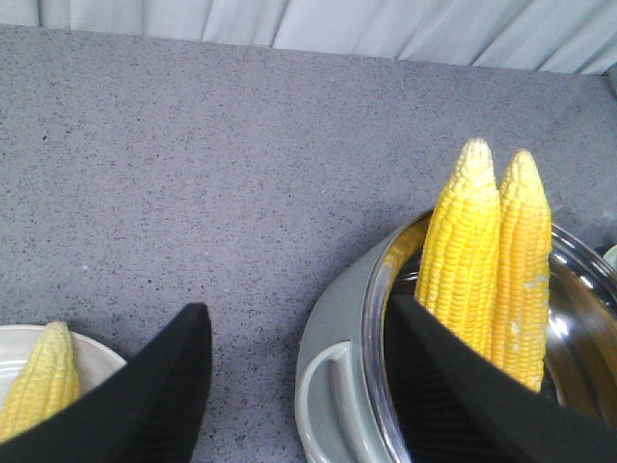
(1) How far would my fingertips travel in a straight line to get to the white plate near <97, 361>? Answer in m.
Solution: 0.249
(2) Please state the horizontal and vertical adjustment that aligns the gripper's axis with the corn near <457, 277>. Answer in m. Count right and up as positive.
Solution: 0.102, -0.075
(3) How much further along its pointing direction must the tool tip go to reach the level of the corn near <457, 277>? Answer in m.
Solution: 0.159
